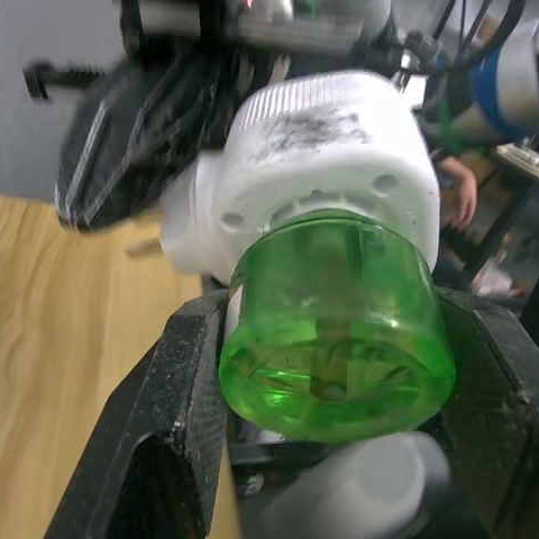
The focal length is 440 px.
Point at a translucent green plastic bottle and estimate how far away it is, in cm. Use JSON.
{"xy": [335, 356], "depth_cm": 7.3}
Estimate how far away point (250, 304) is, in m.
0.076
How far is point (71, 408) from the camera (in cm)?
34.6
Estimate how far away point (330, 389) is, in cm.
7.9
